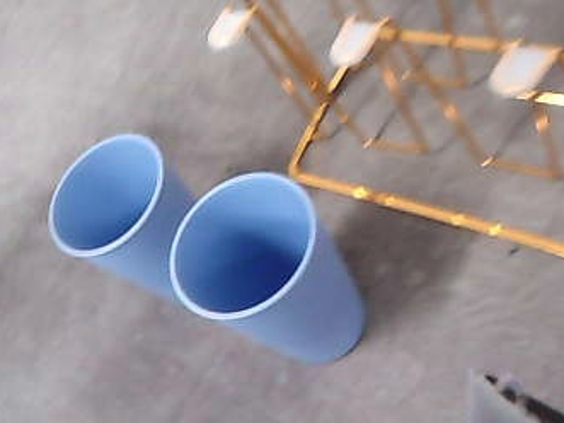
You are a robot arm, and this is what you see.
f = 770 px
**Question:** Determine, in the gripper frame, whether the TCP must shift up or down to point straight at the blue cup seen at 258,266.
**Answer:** For pointing at the blue cup seen at 258,266, the required vertical shift in the gripper frame is down.

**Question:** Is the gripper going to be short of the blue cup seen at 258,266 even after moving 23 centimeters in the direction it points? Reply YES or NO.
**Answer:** YES

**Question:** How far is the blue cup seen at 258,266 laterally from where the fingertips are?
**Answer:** With respect to the gripper tips, the lateral displacement of the blue cup seen at 258,266 is 2.0 centimeters to the right.

